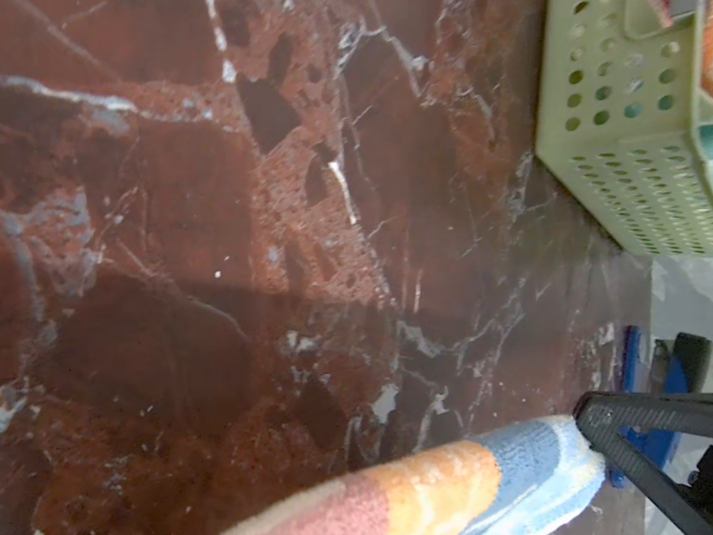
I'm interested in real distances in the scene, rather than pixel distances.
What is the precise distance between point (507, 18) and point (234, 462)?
12.22 inches

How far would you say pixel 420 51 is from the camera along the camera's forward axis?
0.922 ft

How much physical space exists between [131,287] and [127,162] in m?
0.033

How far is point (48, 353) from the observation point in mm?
118

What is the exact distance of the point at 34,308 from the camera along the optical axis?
0.381 ft

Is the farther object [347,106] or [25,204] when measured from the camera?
[347,106]

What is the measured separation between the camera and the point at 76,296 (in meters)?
0.126

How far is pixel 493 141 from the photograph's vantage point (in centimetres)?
35.1

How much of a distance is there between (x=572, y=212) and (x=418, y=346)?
24.9cm

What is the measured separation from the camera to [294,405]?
197 mm

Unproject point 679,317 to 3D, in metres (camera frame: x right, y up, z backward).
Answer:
(0.367, -0.061, -0.759)

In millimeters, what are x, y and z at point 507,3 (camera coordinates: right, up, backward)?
(84, 148, -372)

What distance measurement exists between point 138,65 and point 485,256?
241 mm

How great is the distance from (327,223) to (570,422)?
148mm

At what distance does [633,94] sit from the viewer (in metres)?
0.375

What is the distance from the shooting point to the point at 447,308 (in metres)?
0.301

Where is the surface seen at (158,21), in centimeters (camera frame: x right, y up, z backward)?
(-5.8, 6.8, -15.2)

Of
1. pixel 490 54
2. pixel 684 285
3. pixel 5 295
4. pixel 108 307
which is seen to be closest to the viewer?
pixel 5 295

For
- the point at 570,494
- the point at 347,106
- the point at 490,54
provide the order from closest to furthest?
the point at 347,106, the point at 570,494, the point at 490,54

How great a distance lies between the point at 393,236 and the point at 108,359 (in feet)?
0.502

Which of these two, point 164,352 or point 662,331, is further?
point 662,331

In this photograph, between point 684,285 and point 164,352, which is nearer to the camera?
point 164,352

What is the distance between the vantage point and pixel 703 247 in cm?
56.2
